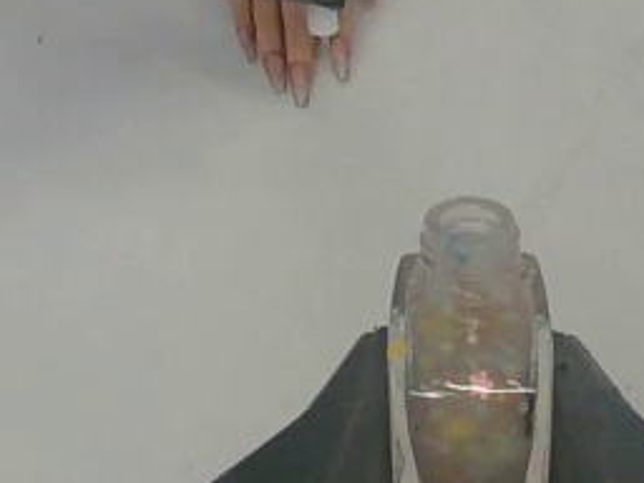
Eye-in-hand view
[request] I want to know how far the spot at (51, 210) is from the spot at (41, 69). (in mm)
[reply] 98
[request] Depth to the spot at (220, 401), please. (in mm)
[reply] 463
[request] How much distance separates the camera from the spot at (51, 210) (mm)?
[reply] 531
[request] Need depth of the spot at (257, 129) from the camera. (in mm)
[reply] 540
